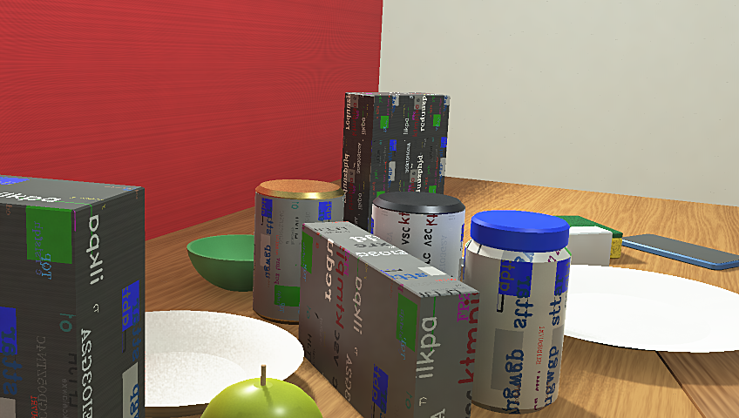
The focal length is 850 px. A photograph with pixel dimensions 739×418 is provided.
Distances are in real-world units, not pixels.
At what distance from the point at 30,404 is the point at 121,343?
0.04 metres

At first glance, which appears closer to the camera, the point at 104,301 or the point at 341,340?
the point at 104,301

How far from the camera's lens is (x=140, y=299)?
36.7 cm

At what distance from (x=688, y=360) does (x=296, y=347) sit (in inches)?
11.86

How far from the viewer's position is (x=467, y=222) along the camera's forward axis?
44.98 inches

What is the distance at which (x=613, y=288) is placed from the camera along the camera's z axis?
812 mm

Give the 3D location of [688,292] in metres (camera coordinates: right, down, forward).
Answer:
(0.299, 0.078, 0.793)

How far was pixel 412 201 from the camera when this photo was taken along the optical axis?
58.8 cm

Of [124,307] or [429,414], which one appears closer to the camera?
[124,307]

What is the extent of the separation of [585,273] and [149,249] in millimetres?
458

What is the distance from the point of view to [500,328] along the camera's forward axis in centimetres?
52.7

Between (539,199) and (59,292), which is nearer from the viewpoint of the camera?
(59,292)

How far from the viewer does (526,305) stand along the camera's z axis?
0.52 m

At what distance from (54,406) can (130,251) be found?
6.8 cm

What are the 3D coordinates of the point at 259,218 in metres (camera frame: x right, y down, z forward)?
(-0.090, 0.007, 0.688)

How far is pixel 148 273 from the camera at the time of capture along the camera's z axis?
81.9 centimetres

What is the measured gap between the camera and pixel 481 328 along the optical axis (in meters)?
0.53
